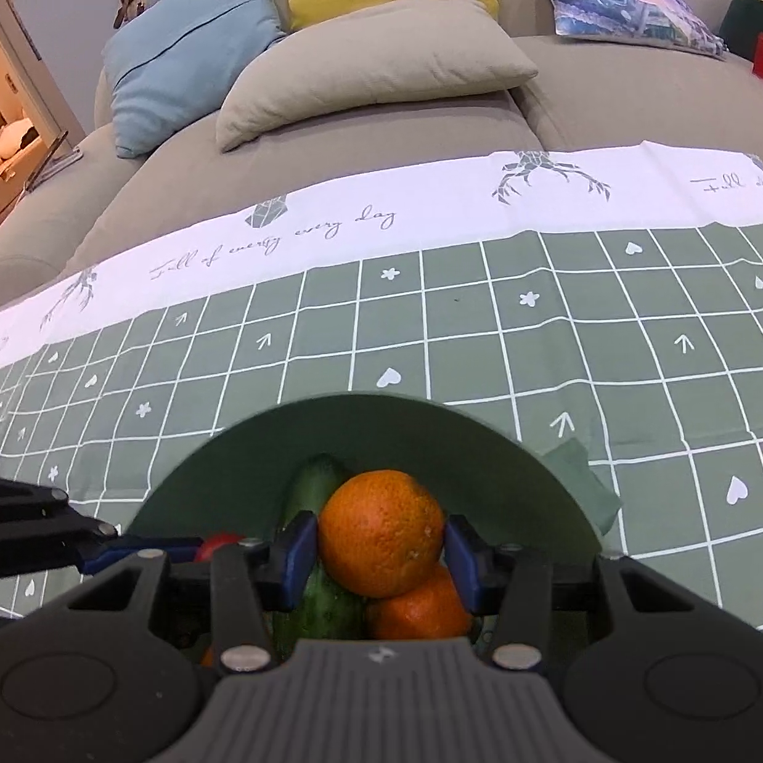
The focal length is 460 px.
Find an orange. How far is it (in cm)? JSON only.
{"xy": [381, 527], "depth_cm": 13.3}
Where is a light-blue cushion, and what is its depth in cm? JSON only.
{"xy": [175, 62], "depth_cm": 67.4}
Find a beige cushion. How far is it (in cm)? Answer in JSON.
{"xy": [397, 51], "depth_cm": 45.4}
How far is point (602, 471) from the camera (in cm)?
21.3
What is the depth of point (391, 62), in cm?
45.3
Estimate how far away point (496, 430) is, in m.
0.152
